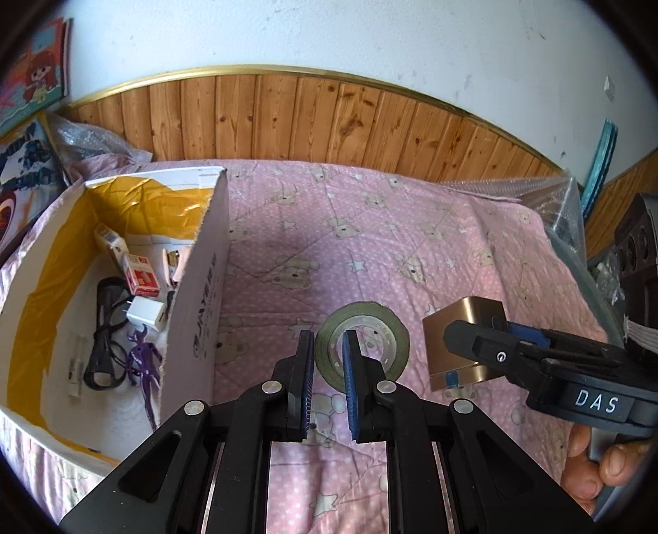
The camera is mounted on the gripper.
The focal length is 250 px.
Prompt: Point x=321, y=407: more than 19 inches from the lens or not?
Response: No

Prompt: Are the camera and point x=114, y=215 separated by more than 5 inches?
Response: Yes

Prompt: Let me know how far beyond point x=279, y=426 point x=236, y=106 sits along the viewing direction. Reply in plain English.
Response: Depth difference is 15.5 inches.

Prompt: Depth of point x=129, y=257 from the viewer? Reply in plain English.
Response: Point x=129, y=257 sits about 9.9 inches away.

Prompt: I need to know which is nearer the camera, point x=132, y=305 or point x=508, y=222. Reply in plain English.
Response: Point x=132, y=305 is closer to the camera.

